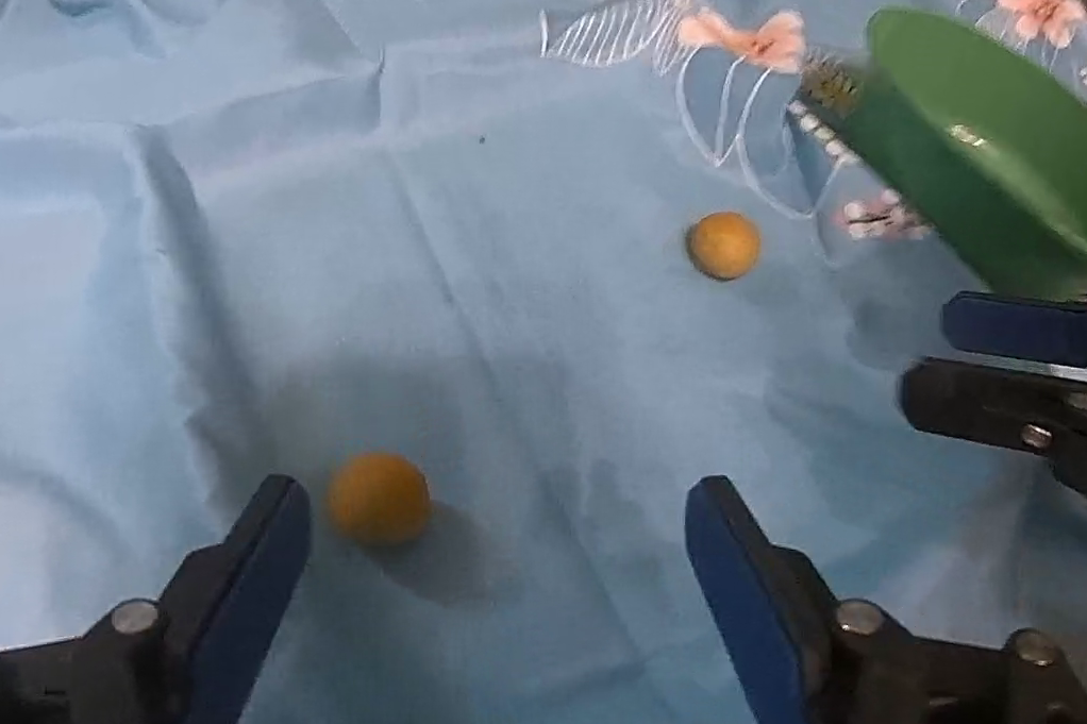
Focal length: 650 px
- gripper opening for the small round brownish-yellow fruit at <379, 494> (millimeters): 27
